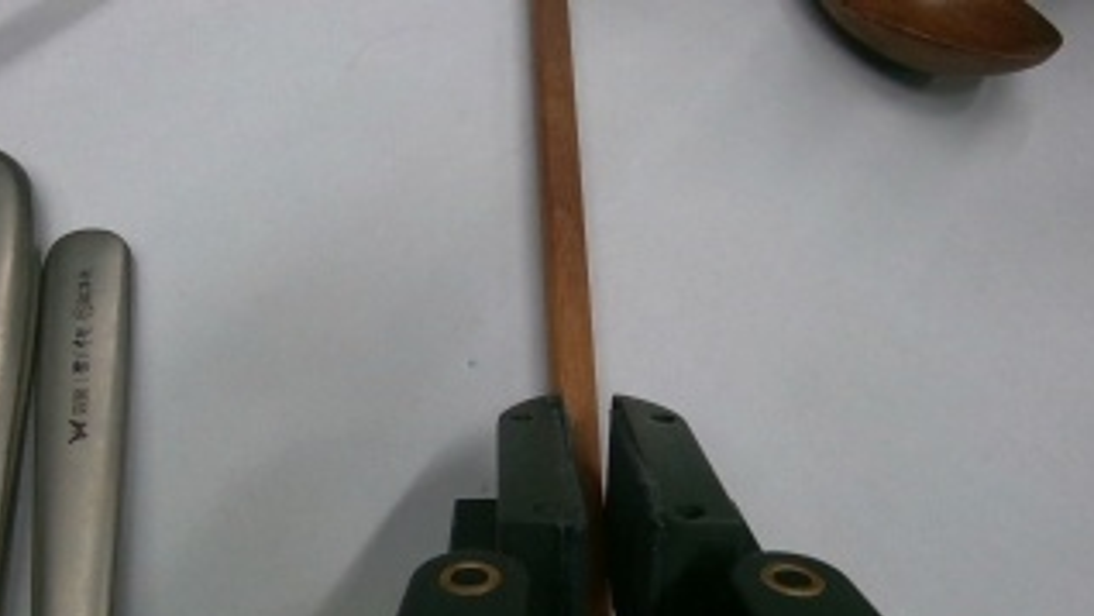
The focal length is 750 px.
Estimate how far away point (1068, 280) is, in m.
0.147
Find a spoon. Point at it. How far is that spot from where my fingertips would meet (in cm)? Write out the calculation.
Where the fingertips would meet: at (587, 455), depth ≈ 11.2 cm
Spoon: at (968, 39), depth ≈ 15.3 cm
Forward = object depth - fingertip depth = 15.3 - 11.2 = 4.1 cm
Right of the fingertips ≈ 8.3 cm
Down from the fingertips ≈ -8.3 cm
Straight-line distance = sqrt(forward^2 + right^2 + down^2) = sqrt(4.1^2 + 8.3^2 + (-8.3)^2) = 12.4 cm
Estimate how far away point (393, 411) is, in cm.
11.5
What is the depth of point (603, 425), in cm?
10.1
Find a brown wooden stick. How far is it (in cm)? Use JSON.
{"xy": [562, 318], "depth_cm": 12.3}
